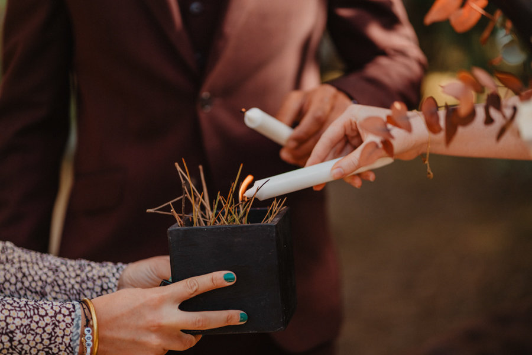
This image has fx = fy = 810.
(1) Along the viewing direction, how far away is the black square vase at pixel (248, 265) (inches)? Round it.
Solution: 34 in
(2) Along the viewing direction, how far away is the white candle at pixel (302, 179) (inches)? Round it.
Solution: 35 in
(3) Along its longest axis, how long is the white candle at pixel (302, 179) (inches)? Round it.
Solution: 7 in
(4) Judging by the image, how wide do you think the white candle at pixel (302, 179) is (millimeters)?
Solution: 22 mm
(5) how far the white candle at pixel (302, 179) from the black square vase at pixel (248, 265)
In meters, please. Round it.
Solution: 0.11 m
